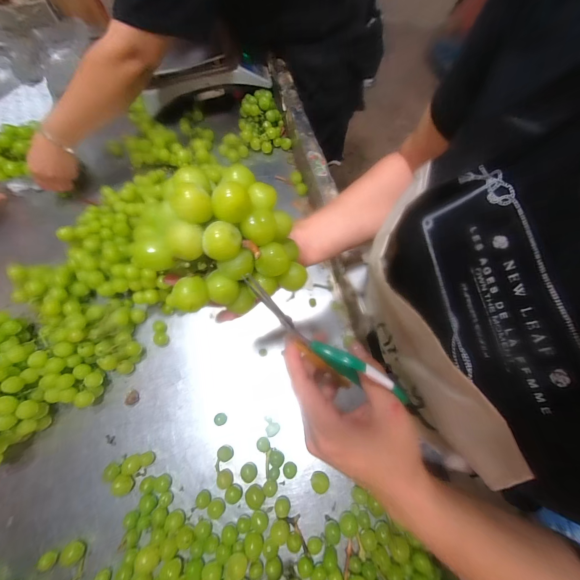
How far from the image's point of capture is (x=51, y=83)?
26.79 inches

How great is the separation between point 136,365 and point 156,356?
0.036 metres

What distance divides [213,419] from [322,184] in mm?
458

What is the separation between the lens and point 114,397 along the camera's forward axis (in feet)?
1.512

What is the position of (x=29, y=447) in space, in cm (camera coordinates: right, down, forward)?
(-42.6, 25.8, 43.6)

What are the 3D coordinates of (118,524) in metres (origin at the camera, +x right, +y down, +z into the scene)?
(-0.250, 0.341, 0.387)

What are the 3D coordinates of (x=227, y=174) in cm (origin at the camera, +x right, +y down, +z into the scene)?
(-13.4, -24.8, 57.0)

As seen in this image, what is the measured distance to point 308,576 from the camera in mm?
367

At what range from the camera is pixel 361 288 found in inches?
16.59

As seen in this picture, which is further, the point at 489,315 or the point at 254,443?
the point at 254,443

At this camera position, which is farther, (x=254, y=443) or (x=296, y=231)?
(x=254, y=443)

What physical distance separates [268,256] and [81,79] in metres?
0.538

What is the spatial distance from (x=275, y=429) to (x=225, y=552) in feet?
0.552

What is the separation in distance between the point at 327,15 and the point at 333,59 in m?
0.076

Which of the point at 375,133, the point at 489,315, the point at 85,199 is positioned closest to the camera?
the point at 489,315

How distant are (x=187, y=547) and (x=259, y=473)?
13.3 centimetres

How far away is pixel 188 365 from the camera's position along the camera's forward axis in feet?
1.577

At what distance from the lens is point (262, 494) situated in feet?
1.315

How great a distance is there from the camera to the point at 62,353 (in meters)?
0.440

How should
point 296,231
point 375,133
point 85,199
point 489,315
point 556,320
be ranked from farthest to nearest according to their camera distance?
point 375,133
point 85,199
point 296,231
point 489,315
point 556,320

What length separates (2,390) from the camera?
1.309 feet

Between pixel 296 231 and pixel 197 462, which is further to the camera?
pixel 197 462

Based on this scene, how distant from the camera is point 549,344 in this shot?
0.473ft
